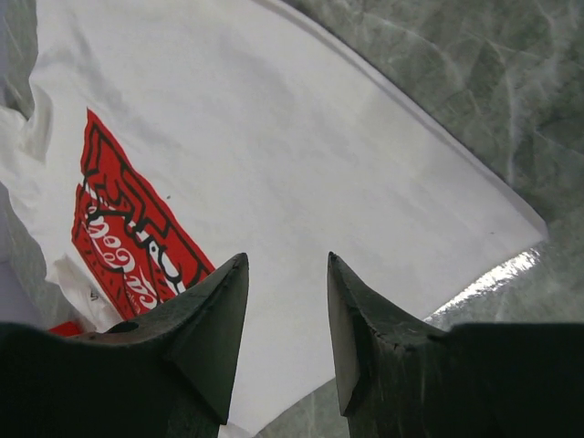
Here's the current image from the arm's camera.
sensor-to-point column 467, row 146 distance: 7 in.
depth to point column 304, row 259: 10 in.
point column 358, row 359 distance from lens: 3 in.
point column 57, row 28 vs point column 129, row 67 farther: Point column 57, row 28.
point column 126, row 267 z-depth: 18 in.
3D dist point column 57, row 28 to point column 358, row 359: 19 in.
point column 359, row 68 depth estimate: 8 in.
